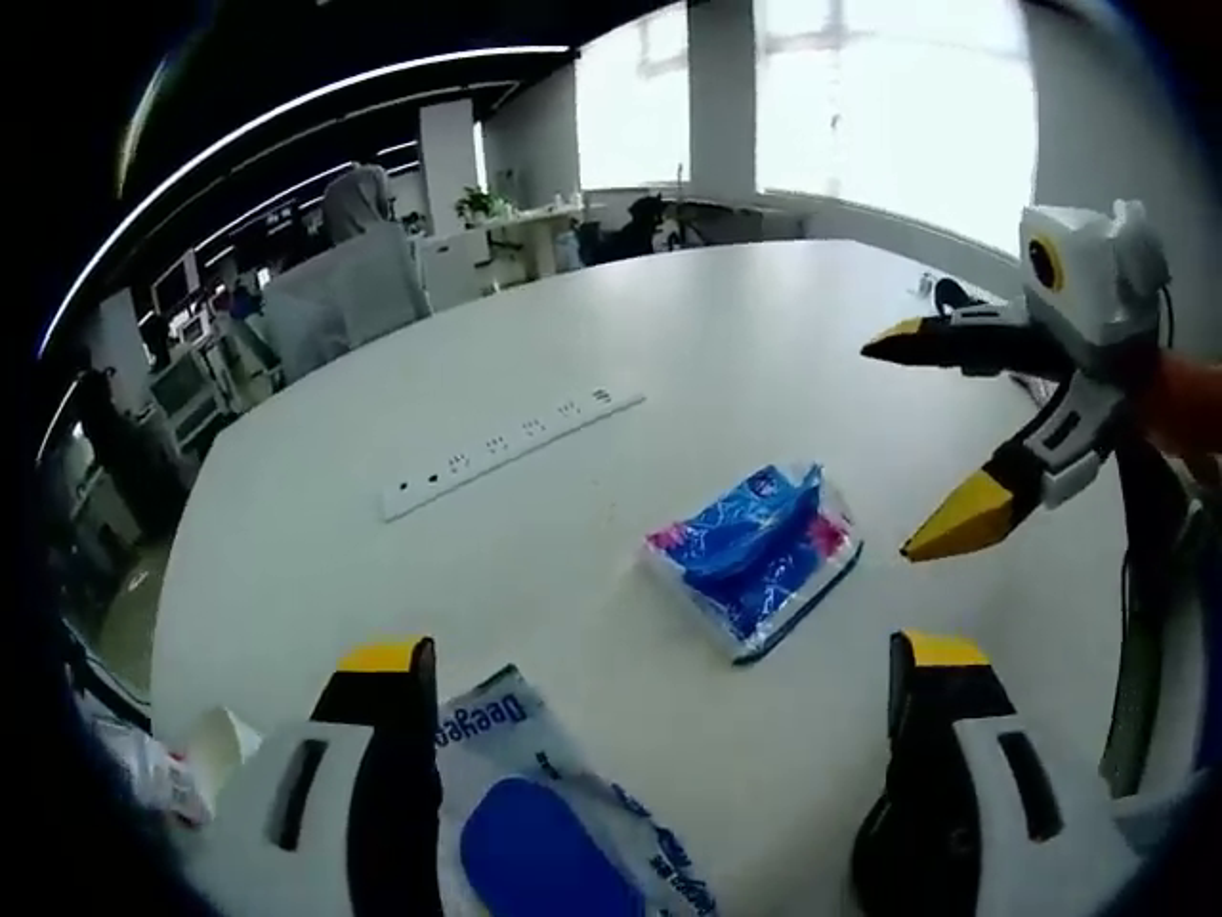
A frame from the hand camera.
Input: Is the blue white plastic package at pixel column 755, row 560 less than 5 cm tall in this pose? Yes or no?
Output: Yes
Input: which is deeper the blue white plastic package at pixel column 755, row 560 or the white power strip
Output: The white power strip
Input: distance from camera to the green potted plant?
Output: Approximately 255.6 cm
